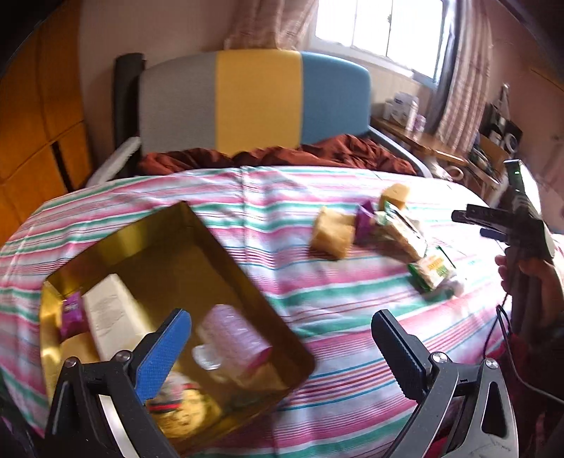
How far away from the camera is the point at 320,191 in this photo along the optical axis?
0.427m

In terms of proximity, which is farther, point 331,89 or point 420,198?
point 331,89

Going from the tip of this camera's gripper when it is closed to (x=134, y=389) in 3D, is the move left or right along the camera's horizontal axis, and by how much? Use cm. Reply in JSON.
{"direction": "left", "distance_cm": 4.9}

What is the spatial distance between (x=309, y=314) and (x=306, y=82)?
3.208ft

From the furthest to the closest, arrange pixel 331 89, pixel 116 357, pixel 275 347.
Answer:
pixel 331 89 > pixel 275 347 > pixel 116 357

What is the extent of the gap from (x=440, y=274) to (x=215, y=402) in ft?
1.149

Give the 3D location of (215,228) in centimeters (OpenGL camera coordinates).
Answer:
(-10.0, 2.8, -32.2)

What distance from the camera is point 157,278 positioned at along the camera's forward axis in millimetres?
256

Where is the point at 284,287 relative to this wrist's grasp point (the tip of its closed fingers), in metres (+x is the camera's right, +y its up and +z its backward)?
(0.005, -0.016, -0.137)

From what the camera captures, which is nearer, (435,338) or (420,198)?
(435,338)

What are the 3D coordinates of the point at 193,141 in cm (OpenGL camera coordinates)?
(-39.2, 47.3, -83.6)

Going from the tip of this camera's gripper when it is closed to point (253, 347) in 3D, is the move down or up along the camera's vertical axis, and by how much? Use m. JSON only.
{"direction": "down", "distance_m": 0.051}

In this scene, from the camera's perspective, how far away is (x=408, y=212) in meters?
0.419

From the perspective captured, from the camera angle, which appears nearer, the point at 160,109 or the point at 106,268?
the point at 106,268

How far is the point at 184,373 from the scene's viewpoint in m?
0.181

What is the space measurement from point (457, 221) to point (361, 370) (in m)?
0.261

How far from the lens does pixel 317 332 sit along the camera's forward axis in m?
0.224

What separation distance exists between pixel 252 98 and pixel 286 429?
3.386 ft

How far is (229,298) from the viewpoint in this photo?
0.247m

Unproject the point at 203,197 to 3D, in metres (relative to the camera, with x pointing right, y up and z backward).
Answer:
(-0.145, 0.093, -0.382)

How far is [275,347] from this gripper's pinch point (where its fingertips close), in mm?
109

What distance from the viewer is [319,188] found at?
43.4 centimetres

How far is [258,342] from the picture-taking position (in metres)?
0.174

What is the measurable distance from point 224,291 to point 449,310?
0.326 meters

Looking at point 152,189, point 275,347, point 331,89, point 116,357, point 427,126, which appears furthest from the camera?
point 427,126

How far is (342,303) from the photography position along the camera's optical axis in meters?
0.250

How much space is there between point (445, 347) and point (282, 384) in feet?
0.713
